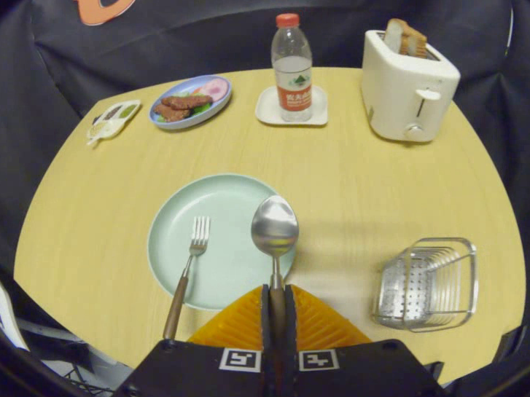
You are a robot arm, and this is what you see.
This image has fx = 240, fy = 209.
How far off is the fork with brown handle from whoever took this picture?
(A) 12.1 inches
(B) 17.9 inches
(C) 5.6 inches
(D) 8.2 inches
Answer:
(A)
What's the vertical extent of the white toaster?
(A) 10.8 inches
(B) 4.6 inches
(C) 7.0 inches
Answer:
(C)
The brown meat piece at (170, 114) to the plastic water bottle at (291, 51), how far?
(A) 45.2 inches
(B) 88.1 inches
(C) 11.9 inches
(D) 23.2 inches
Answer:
(C)
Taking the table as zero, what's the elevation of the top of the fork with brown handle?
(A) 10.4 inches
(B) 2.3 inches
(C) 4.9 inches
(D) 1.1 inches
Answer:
(B)
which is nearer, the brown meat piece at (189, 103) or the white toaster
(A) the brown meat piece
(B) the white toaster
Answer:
(B)
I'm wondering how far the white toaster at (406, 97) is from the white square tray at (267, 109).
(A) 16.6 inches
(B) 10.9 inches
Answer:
(B)
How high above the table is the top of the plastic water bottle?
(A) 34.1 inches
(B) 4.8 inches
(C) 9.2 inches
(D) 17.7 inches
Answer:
(C)
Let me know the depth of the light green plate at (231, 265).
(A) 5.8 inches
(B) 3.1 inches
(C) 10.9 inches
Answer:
(C)
